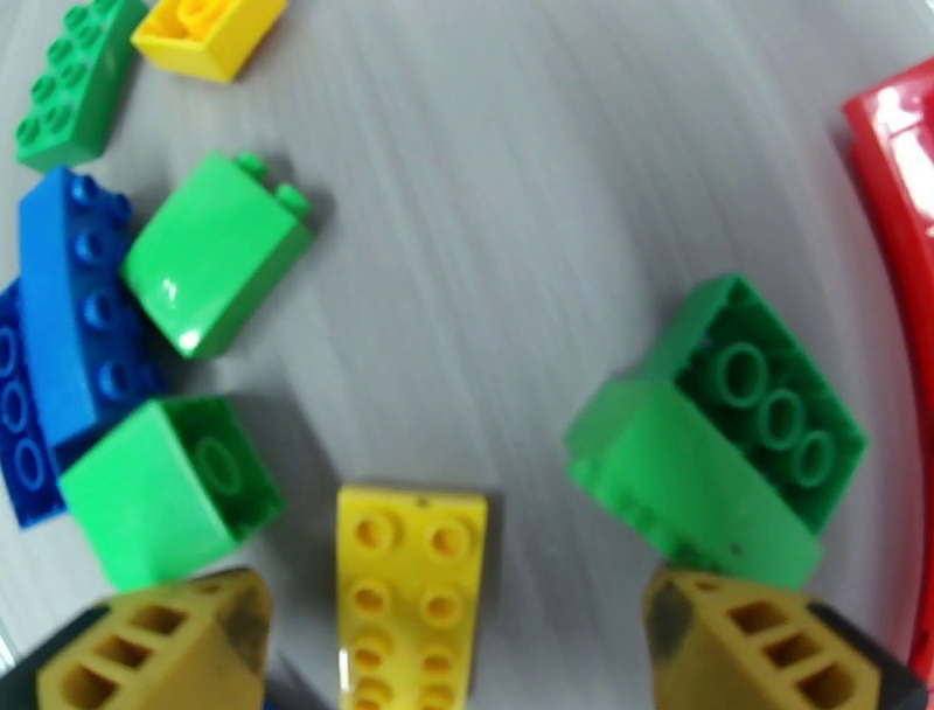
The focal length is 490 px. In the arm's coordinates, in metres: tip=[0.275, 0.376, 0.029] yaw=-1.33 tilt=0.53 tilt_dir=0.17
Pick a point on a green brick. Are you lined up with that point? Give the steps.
Green brick: pixel (173, 489)
Where the gripper would land: (472, 581)
Offset right in the image: about -0.058 m
Offset up in the image: about 0.024 m
Image right, in the arm's axes = (cos(yaw), sin(yaw)) = (cos(-1.33), sin(-1.33)) = (0.238, -0.971)
Image up, in the arm's axes = (-sin(yaw), cos(yaw)) = (0.971, 0.238)
Move = offset right * image right + offset up * image up = -0.058 * (0.238, -0.971) + 0.024 * (0.971, 0.238) = (0.009, 0.062) m
New position = tip + move = (0.275, 0.376) + (0.009, 0.062) = (0.284, 0.438) m
Distance to move = sqrt(0.009^2 + 0.062^2) = 0.063 m
Lined up (within 0.02 m)? 0.063 >= 0.02, so no
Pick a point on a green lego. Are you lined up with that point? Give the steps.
Green lego: pixel (222, 239)
Where the gripper would land: (472, 581)
Offset right in the image: about -0.054 m
Offset up in the image: about 0.074 m
Image right, in the arm's axes = (cos(yaw), sin(yaw)) = (cos(-1.33), sin(-1.33)) = (0.238, -0.971)
Image up, in the arm's axes = (-sin(yaw), cos(yaw)) = (0.971, 0.238)
Move = offset right * image right + offset up * image up = -0.054 * (0.238, -0.971) + 0.074 * (0.971, 0.238) = (0.059, 0.070) m
New position = tip + move = (0.275, 0.376) + (0.059, 0.070) = (0.334, 0.446) m
Distance to move = sqrt(0.059^2 + 0.070^2) = 0.092 m
Lined up (within 0.02 m)? 0.092 >= 0.02, so no
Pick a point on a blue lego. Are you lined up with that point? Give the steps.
Blue lego: pixel (92, 370)
Where the gripper would land: (472, 581)
Offset right in the image: about -0.080 m
Offset up in the image: about 0.046 m
Image right, in the arm's axes = (cos(yaw), sin(yaw)) = (cos(-1.33), sin(-1.33)) = (0.238, -0.971)
Image up, in the arm's axes = (-sin(yaw), cos(yaw)) = (0.971, 0.238)
Move = offset right * image right + offset up * image up = -0.080 * (0.238, -0.971) + 0.046 * (0.971, 0.238) = (0.026, 0.089) m
New position = tip + move = (0.275, 0.376) + (0.026, 0.089) = (0.301, 0.465) m
Distance to move = sqrt(0.026^2 + 0.089^2) = 0.093 m
Lined up (within 0.02 m)? 0.093 >= 0.02, so no
